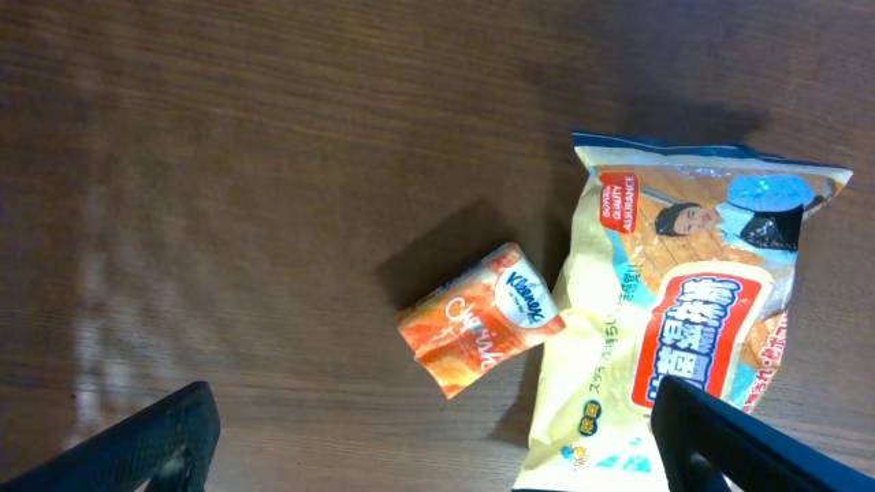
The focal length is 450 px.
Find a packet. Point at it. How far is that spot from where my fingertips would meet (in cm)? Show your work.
Where the fingertips would meet: at (434, 403), depth ≈ 9.5 cm
Packet: at (673, 289), depth ≈ 22.0 cm
Ahead = object depth − fingertip depth = 22.0 − 9.5 = 12.5 cm
Right of the fingertips ≈ 11.8 cm
Down from the fingertips ≈ -1.3 cm
Distance = √(ahead² + right² + down²) = √(12.5² + 11.8² + (-1.3)²) = 17.2 cm
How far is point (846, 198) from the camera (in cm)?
25.5
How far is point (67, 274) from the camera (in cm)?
24.1
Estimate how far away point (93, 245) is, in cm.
23.9
